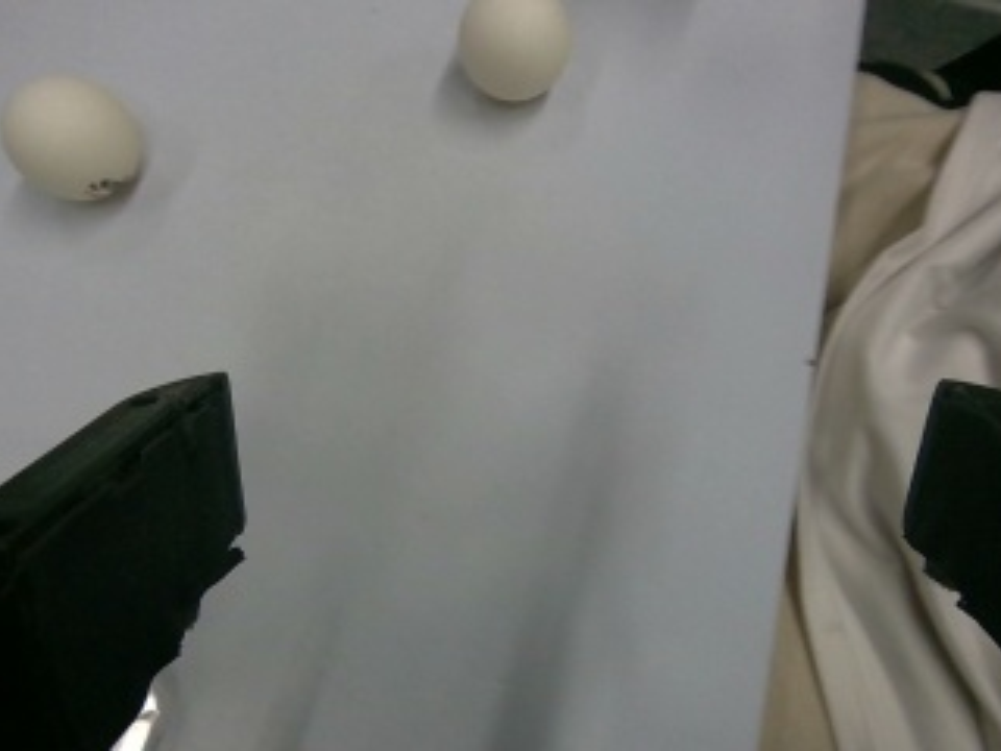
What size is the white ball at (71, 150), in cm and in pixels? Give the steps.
Real span ≈ 3.8 cm
Edge pixels: (71, 79), (71, 198)
Span in pixels = 198 - 79 = 119 px
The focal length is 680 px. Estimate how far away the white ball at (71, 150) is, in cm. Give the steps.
Distance = focal length · real span / span in pixels = 680 · 3.8 / 119 = 21.7 cm
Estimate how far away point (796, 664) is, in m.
0.242
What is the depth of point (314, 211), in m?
0.244
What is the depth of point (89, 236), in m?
0.240
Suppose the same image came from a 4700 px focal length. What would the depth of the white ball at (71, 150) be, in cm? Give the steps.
Distance = focal length · real span / span in pixels = 4700 · 3.8 / 119 = 150.1 cm
